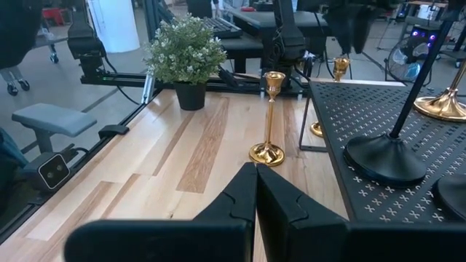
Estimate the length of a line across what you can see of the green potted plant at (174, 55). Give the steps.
Actual span ≈ 14.7 cm
Edge pixels: (150, 44), (212, 73)
Span in pixels = √((212 − 150)² + (73 − 44)²) = 68 px
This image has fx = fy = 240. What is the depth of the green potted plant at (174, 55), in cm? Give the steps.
Distance from the camera = focal length × actual span ÷ span in pixels = 240 × 14.7 ÷ 68 = 51.9 cm
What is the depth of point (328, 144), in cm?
26.4
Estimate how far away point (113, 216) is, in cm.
34.0
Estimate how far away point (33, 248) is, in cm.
29.8
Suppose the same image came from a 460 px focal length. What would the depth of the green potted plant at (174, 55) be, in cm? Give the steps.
Distance from the camera = focal length × actual span ÷ span in pixels = 460 × 14.7 ÷ 68 = 99.4 cm
